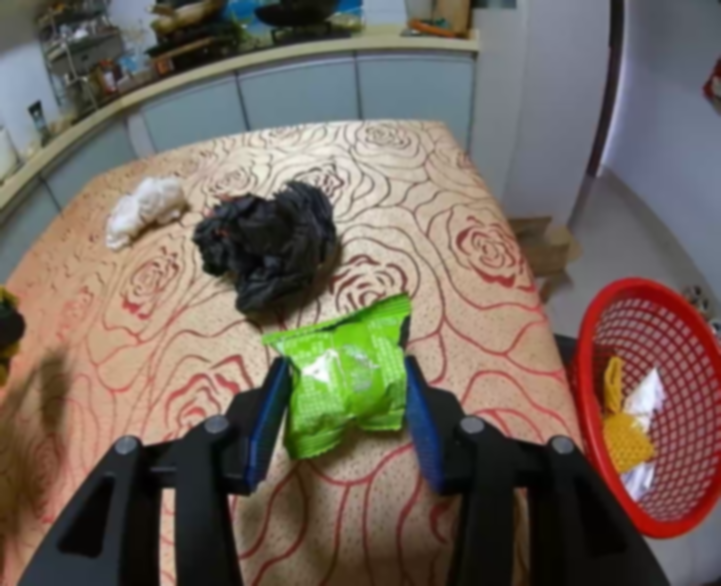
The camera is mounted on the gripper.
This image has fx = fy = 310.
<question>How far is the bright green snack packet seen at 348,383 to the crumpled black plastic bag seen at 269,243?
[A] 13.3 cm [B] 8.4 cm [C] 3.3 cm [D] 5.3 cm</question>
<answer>[B]</answer>
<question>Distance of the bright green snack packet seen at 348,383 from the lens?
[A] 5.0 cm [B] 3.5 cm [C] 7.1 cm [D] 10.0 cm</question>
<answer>[D]</answer>
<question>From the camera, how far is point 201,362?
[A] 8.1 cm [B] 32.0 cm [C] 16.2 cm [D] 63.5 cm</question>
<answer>[C]</answer>
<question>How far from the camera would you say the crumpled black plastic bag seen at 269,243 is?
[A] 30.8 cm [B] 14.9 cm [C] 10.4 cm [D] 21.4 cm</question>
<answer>[B]</answer>
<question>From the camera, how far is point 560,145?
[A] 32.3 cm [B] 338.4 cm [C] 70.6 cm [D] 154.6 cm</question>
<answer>[C]</answer>
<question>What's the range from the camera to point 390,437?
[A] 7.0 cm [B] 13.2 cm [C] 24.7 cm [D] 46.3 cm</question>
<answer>[B]</answer>
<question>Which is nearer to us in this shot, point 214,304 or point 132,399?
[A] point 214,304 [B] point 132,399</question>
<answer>[B]</answer>
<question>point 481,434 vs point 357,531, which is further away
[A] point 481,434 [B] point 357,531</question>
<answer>[B]</answer>
